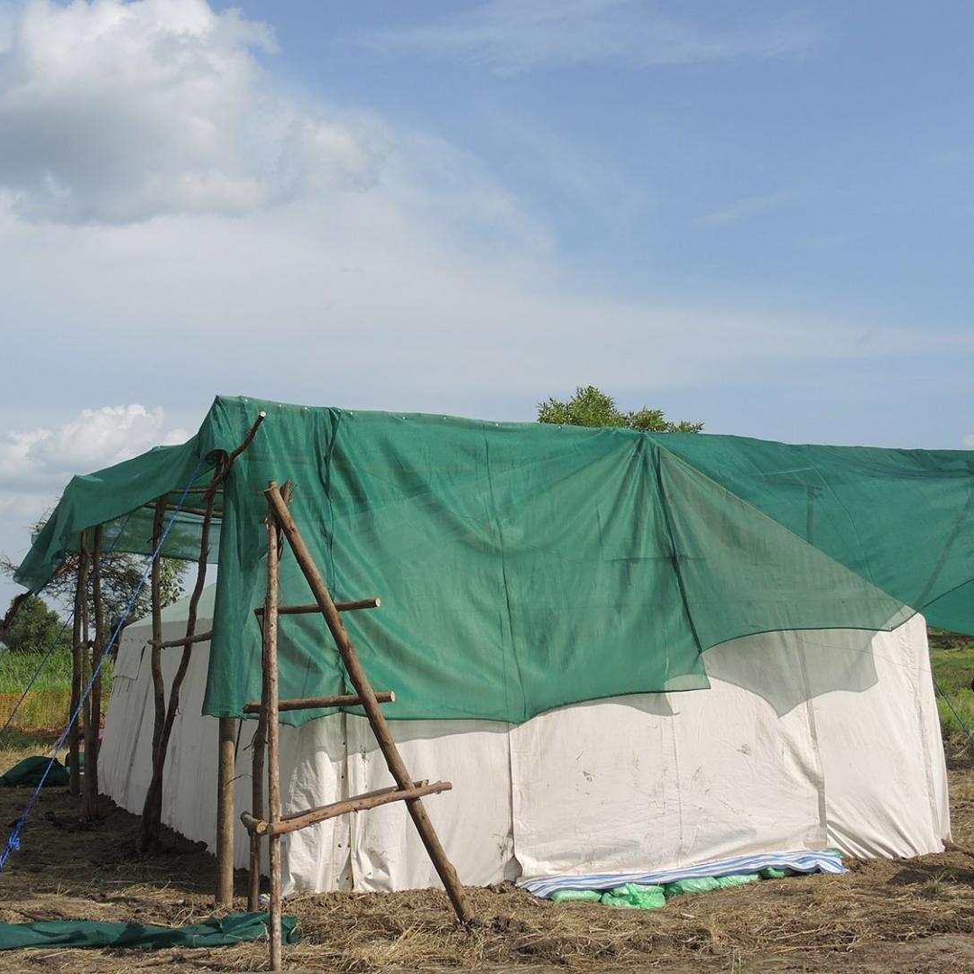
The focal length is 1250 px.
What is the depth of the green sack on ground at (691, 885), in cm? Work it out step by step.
Opposite edges: (664, 891), (717, 881)
Actual size: about 35.8 cm
Size in the image = sqrt((717 - 664)^2 + (891 - 881)^2) = 54 px
Distance = focal length * actual size / size in the image = 1250 * 35.8 / 54 = 828.7 cm
